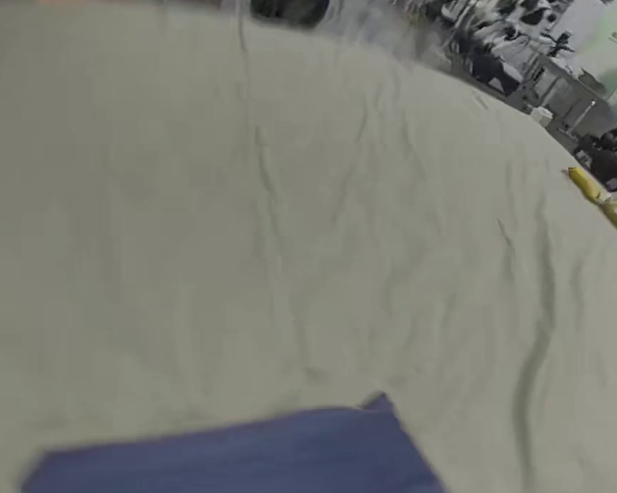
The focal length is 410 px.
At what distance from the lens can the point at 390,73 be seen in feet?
2.841

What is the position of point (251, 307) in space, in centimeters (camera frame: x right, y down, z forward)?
(-4.2, 4.4, 29.9)

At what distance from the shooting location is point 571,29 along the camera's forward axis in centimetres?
567.1

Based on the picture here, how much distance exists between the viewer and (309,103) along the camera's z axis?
1.916 feet

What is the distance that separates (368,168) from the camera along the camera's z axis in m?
0.500

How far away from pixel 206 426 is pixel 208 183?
23.0 centimetres

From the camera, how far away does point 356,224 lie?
0.409 m

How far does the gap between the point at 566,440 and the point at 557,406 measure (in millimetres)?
38

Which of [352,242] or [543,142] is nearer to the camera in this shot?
[352,242]

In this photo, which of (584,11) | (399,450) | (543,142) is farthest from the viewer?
(584,11)

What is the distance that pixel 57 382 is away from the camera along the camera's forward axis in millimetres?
214

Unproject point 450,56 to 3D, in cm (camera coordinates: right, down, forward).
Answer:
(177.6, -271.2, 511.3)

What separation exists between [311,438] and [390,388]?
0.253 feet

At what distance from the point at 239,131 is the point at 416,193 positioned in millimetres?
226

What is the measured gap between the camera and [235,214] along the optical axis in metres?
0.365

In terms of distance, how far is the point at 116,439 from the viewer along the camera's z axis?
202 mm

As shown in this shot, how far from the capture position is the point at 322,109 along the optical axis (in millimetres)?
588

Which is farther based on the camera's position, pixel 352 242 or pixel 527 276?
pixel 527 276

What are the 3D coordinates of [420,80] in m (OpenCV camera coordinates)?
(0.245, -0.410, 0.923)

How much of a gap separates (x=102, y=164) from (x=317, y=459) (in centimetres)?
31.7

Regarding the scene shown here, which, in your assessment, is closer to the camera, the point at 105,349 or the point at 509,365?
the point at 105,349

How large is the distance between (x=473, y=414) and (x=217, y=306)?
21.2 cm

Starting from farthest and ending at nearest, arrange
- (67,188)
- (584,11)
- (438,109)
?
(584,11)
(438,109)
(67,188)
